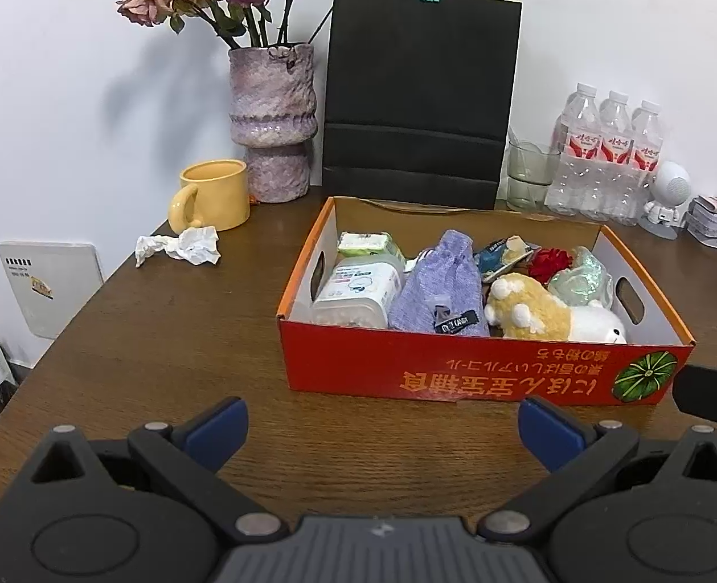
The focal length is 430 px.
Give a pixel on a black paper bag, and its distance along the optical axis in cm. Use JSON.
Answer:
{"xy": [421, 96], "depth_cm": 53.1}

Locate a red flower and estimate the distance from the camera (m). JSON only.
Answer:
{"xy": [552, 259], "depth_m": 0.424}

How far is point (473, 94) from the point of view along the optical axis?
51.6 cm

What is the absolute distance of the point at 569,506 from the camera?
2.37 inches

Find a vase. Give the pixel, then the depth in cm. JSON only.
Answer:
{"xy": [273, 125], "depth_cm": 56.3}

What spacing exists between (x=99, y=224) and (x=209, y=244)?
0.530 meters

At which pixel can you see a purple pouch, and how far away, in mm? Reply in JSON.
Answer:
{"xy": [443, 290], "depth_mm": 392}

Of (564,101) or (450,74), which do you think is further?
(564,101)

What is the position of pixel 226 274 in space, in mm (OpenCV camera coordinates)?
(-150, -19, 470)

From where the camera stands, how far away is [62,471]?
73 millimetres

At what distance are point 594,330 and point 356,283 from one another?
0.209 metres

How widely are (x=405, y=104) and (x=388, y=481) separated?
0.472 meters

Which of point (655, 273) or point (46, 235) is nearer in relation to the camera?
point (655, 273)

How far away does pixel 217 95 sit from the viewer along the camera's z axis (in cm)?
66.2

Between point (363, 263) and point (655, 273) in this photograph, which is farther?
point (655, 273)

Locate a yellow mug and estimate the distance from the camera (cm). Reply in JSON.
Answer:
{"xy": [213, 196], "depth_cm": 53.2}

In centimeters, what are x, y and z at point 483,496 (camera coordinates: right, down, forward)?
(8.0, 13.5, 24.8)

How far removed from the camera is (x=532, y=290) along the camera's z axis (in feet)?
1.149

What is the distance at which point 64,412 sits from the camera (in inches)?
11.42

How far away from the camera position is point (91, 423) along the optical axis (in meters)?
0.285

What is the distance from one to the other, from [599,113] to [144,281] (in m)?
0.717

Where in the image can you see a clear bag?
(586, 284)

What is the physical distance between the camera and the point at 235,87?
0.545 metres
